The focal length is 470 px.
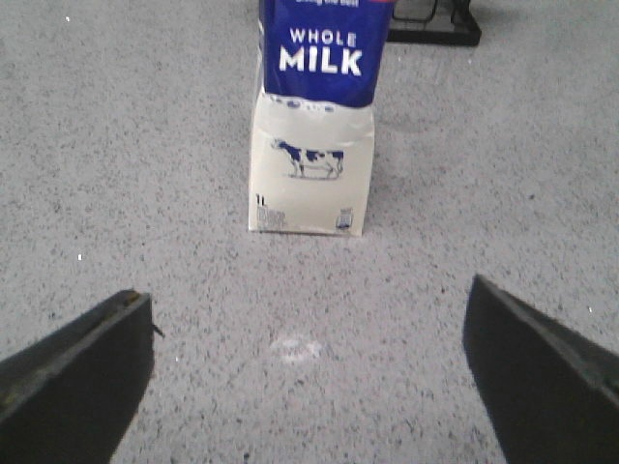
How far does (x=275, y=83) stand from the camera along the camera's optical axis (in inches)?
8.60

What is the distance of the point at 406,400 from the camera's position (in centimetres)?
24.0

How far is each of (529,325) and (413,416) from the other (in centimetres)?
17.4

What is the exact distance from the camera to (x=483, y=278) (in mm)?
99

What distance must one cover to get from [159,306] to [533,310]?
8.78 inches

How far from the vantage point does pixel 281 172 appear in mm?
261

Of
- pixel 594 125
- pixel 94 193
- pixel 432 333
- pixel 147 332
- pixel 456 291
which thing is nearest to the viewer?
pixel 147 332

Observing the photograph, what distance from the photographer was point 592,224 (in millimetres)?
337

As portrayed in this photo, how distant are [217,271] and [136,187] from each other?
9.4cm

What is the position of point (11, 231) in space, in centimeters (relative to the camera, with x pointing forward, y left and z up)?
(29.5, 18.5, -1.3)

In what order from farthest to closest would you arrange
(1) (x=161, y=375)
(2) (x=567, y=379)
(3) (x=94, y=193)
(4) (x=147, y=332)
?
1. (3) (x=94, y=193)
2. (1) (x=161, y=375)
3. (4) (x=147, y=332)
4. (2) (x=567, y=379)

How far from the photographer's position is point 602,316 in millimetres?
284

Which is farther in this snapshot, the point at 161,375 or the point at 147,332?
the point at 161,375

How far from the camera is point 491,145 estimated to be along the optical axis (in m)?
0.39

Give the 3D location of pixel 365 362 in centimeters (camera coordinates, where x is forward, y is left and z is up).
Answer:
(25.3, -2.9, -8.1)

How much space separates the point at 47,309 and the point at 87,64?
0.852 feet

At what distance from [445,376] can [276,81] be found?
173 mm

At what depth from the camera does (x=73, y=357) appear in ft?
0.24

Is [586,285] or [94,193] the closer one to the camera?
[586,285]

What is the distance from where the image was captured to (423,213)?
33.3cm

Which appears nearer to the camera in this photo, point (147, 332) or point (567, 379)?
point (567, 379)

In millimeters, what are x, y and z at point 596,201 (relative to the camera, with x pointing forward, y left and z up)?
(354, -212, 7)

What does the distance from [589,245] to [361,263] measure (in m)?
0.16
